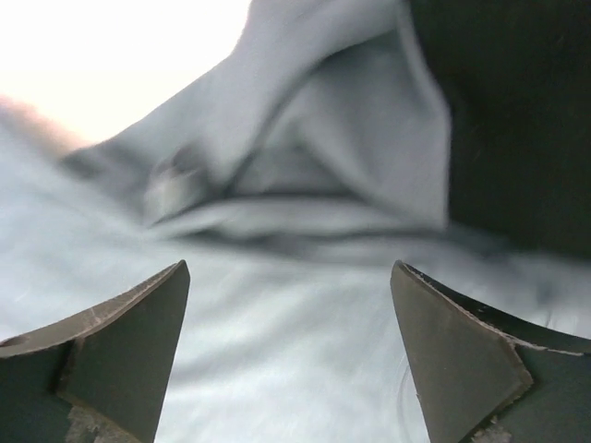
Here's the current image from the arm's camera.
(1) Which has more distance from the camera: the spot at <47, 422> or the spot at <364, 258>? Reply in plain English.
Solution: The spot at <364, 258>.
(2) which of the spot at <485, 409> and the spot at <281, 227> does the camera see from farther away
Reply in plain English.
Solution: The spot at <281, 227> is the farther one.
(3) Range to the spot at <227, 216>? Reply in plain English.
Solution: 19.5 cm.
